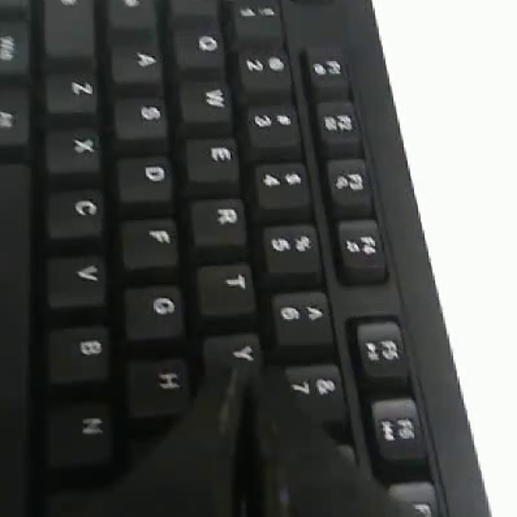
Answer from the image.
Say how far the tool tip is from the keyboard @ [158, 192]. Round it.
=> Approx. 0.08 meters
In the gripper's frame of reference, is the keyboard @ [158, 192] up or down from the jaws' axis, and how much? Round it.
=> 0.03 meters up
